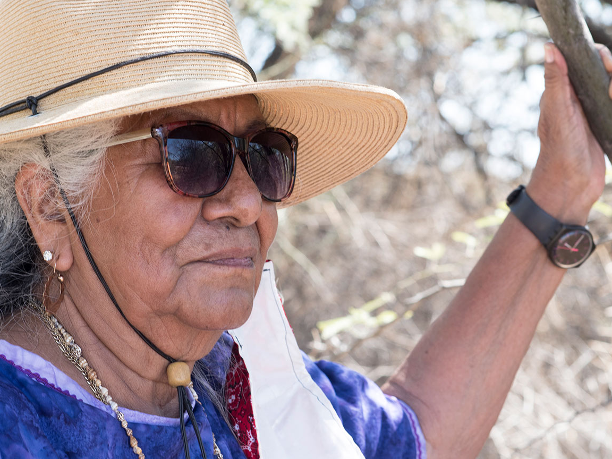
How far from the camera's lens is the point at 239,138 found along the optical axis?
1.53m

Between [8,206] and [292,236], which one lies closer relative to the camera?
[8,206]

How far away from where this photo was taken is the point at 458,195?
4.63 meters

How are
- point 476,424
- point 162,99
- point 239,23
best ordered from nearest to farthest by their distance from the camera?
point 162,99 < point 476,424 < point 239,23

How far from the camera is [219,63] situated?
151 cm

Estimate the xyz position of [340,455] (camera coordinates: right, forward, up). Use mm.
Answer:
(73, 1669, -475)

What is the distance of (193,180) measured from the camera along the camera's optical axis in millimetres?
1417

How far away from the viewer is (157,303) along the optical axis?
1.45 metres

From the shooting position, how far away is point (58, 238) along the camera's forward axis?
1508 mm

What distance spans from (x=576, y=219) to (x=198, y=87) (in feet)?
3.12

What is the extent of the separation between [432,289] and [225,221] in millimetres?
838

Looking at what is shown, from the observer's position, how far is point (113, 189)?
4.74ft

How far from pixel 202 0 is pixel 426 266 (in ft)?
10.4

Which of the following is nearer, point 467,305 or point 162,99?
point 162,99

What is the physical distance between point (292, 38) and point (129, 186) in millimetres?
2830

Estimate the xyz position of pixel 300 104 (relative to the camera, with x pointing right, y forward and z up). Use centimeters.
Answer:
(-1, 172, 27)

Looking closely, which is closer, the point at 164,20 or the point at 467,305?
the point at 164,20

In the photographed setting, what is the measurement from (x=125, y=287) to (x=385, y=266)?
330cm

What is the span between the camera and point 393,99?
164 centimetres

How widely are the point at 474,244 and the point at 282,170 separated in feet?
3.63

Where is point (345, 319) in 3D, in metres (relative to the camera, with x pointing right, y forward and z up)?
(0.13, 2.61, -0.29)

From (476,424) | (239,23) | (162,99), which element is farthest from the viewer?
(239,23)

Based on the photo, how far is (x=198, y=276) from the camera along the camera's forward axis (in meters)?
1.44
